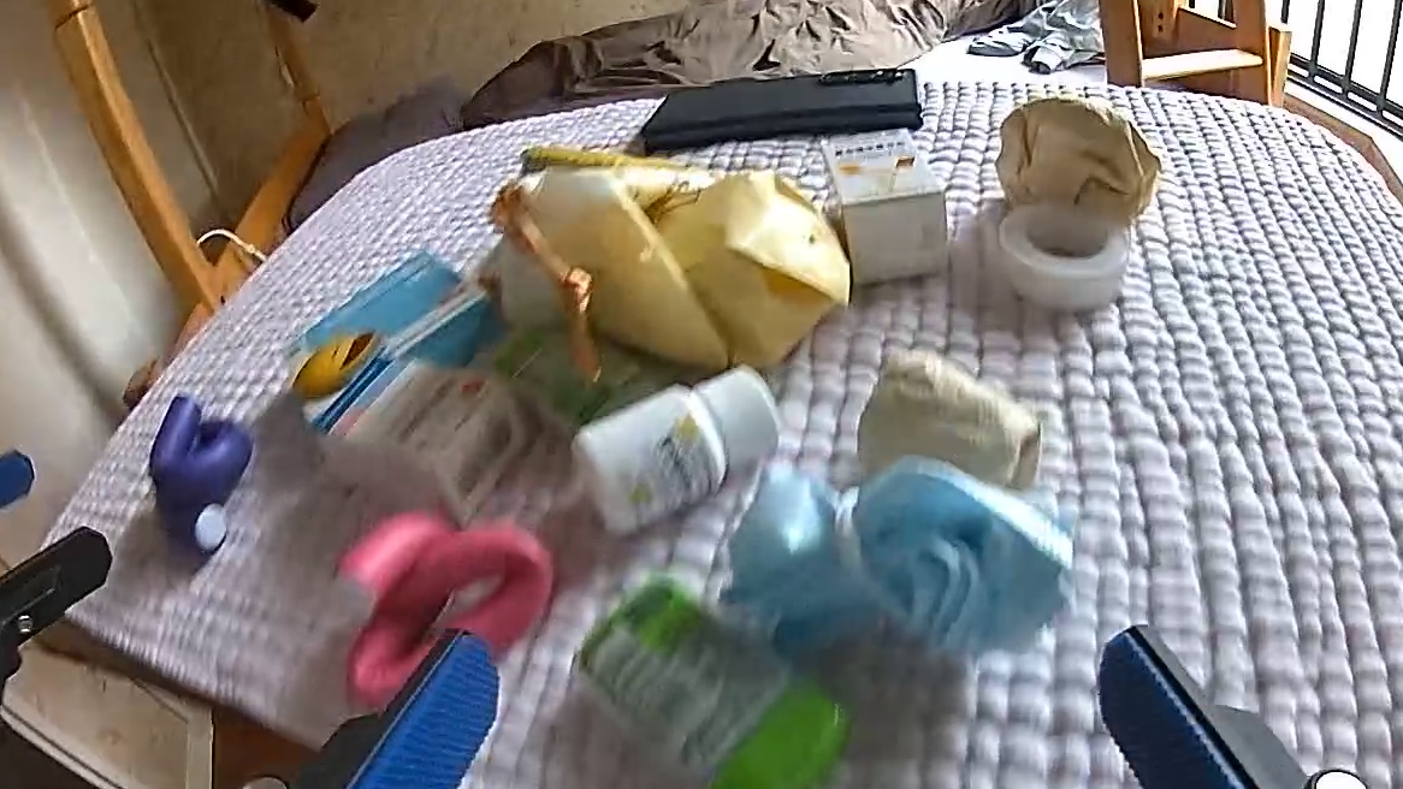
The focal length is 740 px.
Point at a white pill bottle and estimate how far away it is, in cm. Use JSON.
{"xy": [669, 449], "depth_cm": 19.1}
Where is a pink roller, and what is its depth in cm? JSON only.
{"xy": [415, 558], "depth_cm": 17.0}
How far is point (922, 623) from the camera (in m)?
0.151
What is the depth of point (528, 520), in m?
0.214
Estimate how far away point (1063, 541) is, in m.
0.147
